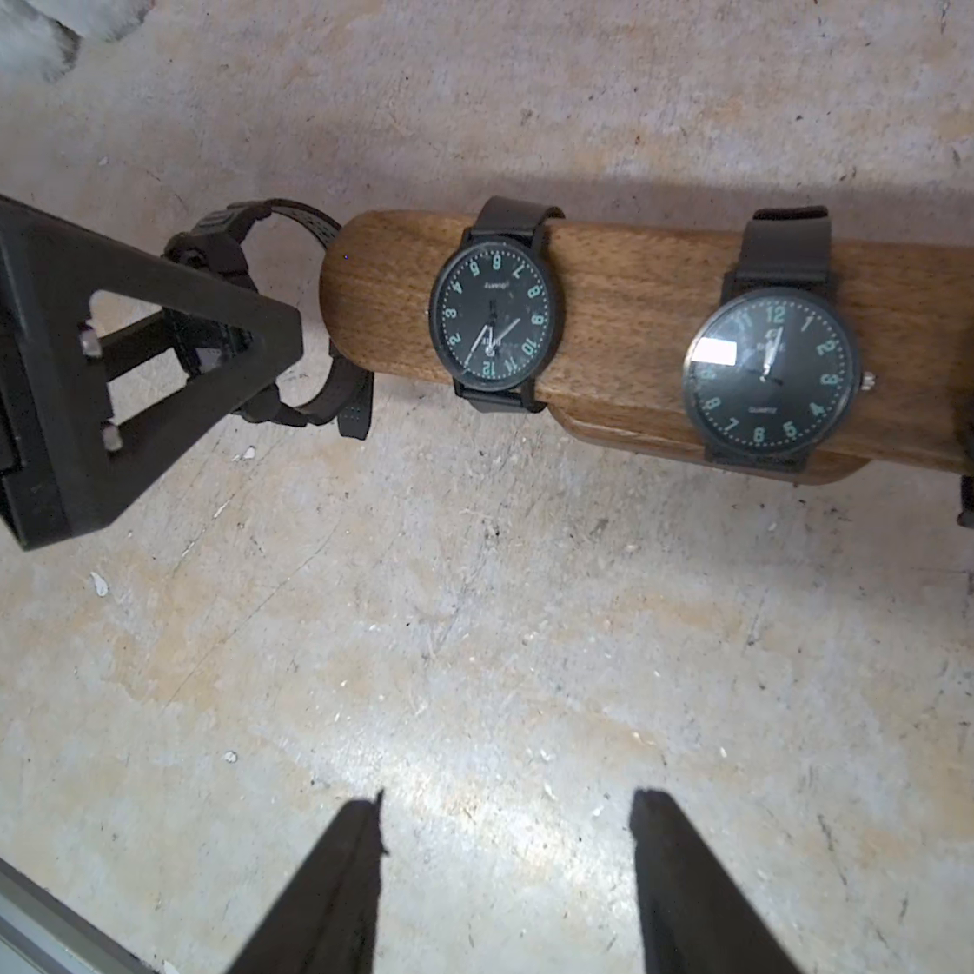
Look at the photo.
To bring the chunky watch at (496, 301) into the middle of the view after focusing on the sport watch at (774, 367), should I tell the operator to pan right or left? Answer: left
If the image is turned a quarter turn clockwise, does the sport watch at (774, 367) end up lower or higher than the chunky watch at (496, 301)? Answer: lower
